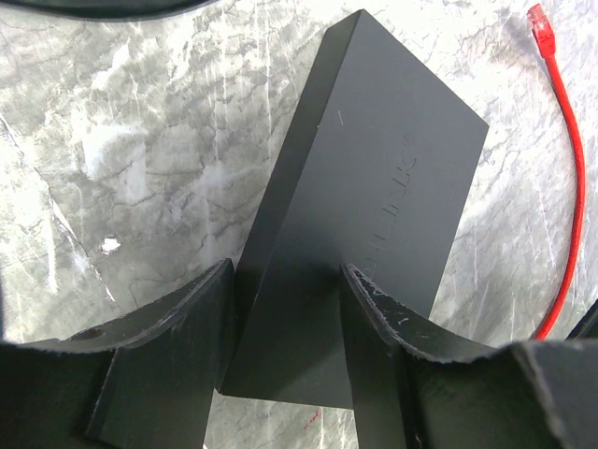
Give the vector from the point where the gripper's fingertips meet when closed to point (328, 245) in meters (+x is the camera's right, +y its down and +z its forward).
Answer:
(0.019, -0.010, 0.001)

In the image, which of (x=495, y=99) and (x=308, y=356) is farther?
(x=495, y=99)

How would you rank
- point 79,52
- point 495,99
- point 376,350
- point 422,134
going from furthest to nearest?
1. point 495,99
2. point 422,134
3. point 79,52
4. point 376,350

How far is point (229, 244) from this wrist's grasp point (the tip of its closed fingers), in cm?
2.5

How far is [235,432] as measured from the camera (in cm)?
16.4

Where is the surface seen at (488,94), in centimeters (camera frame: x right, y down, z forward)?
(12.3, -8.5, 23.4)

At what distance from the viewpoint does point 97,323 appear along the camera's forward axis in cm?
13.0

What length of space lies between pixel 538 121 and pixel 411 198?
0.170 metres

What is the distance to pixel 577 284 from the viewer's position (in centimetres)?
33.1

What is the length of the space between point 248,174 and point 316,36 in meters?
0.071

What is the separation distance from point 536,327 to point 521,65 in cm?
20.6

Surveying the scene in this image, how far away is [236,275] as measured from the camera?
0.154 m

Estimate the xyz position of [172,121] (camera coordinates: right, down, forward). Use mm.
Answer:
(-47, -40, 136)

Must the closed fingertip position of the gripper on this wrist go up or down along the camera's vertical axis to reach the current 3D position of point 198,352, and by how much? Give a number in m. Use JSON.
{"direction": "down", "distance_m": 0.019}

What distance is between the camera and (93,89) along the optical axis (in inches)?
4.82

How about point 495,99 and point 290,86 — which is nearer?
point 290,86

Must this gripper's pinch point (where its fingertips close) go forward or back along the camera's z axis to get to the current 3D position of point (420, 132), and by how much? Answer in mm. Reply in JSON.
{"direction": "forward", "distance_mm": 22}

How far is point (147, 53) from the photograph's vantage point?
0.425 feet

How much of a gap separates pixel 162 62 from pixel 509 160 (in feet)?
0.762

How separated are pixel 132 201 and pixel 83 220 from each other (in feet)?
0.056

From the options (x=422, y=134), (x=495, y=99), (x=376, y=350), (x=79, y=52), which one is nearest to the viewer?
(x=376, y=350)

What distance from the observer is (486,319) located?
10.18 inches

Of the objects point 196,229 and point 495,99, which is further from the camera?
point 495,99

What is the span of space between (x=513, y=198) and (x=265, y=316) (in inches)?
8.39

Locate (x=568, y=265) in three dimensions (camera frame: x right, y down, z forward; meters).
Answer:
(0.236, 0.033, 0.314)

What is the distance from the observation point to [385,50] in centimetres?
15.5

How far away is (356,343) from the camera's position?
104 mm
